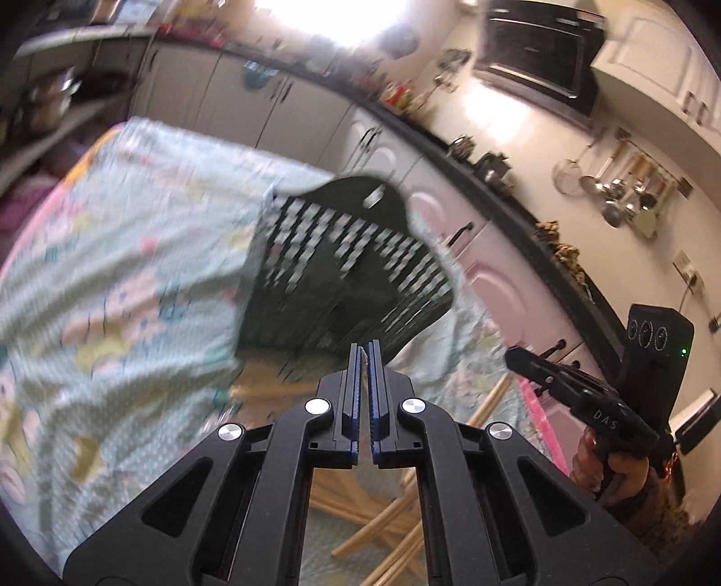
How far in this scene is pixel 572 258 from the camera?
2.485ft

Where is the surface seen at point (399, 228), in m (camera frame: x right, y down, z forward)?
(0.037, -0.057, 0.262)

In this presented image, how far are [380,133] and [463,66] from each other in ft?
3.576

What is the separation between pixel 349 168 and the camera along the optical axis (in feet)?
4.322

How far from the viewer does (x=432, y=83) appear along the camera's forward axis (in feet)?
5.300

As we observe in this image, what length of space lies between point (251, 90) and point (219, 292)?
56.83 inches

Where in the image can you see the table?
(113,271)

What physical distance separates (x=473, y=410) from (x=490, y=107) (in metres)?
1.626

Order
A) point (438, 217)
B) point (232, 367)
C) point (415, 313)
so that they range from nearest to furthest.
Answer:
1. point (232, 367)
2. point (415, 313)
3. point (438, 217)

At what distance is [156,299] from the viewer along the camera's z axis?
0.204m

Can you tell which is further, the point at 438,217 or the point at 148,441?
the point at 438,217

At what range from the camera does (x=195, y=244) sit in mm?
271

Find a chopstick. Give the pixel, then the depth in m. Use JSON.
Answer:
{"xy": [363, 356], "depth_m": 0.113}

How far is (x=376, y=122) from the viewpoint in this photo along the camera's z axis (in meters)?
1.152

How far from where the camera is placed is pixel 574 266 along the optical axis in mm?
768

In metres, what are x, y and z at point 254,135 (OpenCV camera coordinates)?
(-0.611, -0.877, 1.352)

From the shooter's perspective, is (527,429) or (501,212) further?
(501,212)

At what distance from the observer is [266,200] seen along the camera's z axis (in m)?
0.198

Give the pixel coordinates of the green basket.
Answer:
(343, 271)

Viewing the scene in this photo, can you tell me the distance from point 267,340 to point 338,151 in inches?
57.11
